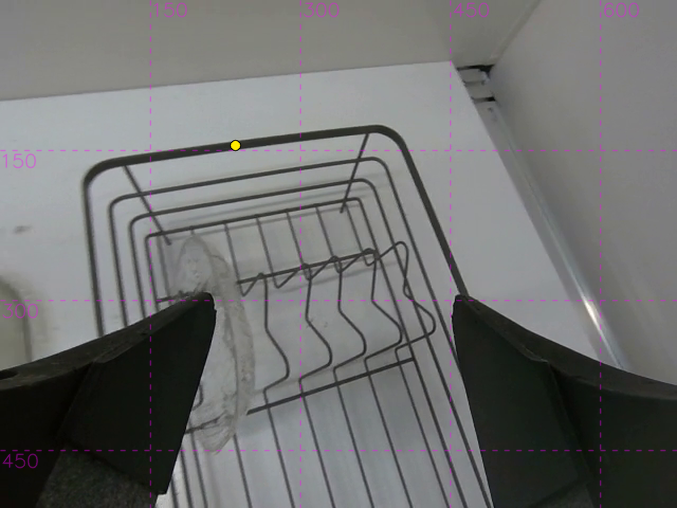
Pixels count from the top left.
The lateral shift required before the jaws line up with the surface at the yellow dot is 0.083 metres to the left.
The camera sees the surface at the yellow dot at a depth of 0.321 metres.
